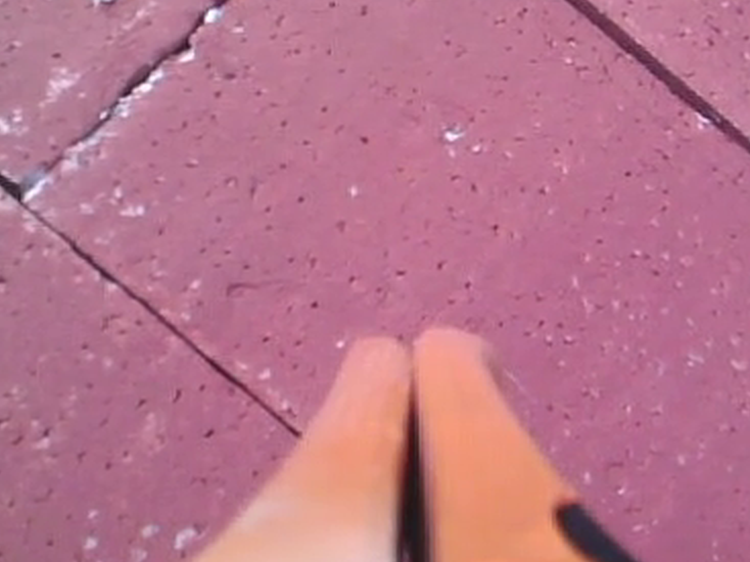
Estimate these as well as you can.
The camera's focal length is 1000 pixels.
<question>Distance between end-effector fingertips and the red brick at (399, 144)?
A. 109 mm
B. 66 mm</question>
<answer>A</answer>
